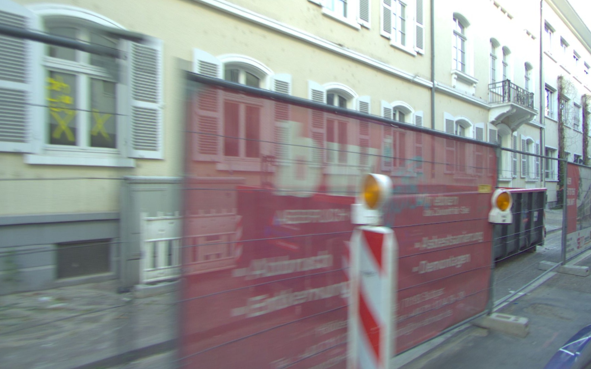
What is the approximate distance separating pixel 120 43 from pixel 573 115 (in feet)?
104

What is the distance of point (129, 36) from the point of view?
142cm

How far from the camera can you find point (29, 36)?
1.20 metres

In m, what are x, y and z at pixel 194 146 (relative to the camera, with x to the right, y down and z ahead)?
(-0.49, -0.18, 1.63)

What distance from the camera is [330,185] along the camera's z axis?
6.84ft

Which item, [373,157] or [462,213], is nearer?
[373,157]

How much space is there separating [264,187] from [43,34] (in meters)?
1.05

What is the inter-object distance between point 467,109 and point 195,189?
14025 millimetres

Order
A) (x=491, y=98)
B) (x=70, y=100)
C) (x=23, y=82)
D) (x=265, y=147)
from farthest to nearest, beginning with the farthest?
(x=491, y=98) > (x=70, y=100) > (x=23, y=82) > (x=265, y=147)

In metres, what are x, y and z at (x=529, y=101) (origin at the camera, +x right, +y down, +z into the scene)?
(12.38, -4.23, 17.54)

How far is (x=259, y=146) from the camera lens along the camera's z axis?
1854 mm

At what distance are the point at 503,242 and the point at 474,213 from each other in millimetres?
3538

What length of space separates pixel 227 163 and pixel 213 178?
0.13 m

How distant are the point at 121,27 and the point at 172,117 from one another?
495cm

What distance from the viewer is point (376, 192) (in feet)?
7.85

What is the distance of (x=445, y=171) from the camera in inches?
116

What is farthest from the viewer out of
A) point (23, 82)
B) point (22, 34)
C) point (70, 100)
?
point (70, 100)

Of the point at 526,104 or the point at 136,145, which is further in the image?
the point at 526,104

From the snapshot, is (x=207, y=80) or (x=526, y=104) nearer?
(x=207, y=80)

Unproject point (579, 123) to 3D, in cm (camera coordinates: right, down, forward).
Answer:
(2281, -472, 2652)

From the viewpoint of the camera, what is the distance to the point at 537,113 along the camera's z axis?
18668 mm

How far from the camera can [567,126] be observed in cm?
2238

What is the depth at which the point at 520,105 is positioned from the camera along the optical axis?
14677 millimetres
